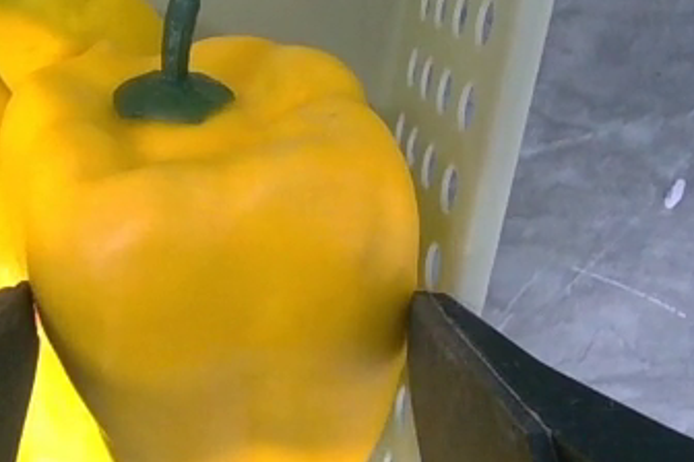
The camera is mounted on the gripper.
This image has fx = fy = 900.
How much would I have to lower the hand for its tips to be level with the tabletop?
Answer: I'd estimate 8.7 cm.
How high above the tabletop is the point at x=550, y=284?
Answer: Its height is 0.0 cm.
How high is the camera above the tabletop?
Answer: It's 22.6 cm up.
